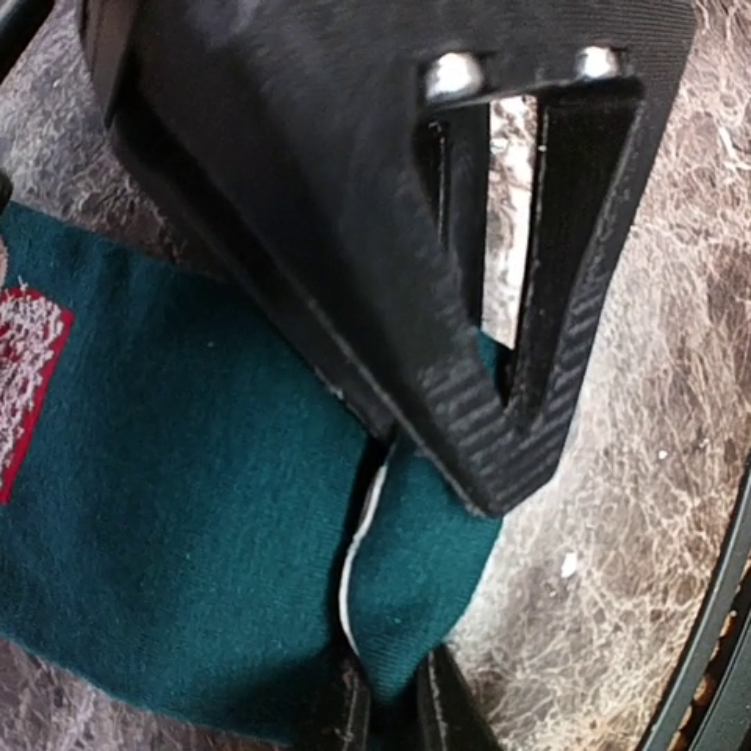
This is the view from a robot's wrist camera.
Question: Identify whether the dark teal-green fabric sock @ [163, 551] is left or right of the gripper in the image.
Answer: left

